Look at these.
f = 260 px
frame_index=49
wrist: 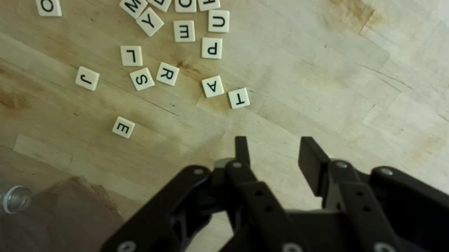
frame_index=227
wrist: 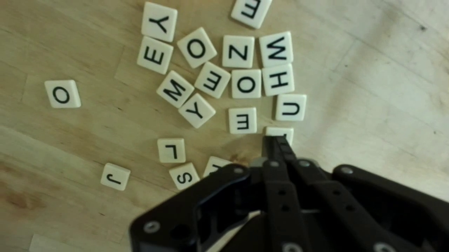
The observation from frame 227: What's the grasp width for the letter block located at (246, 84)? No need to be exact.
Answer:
Approximately 2 cm.
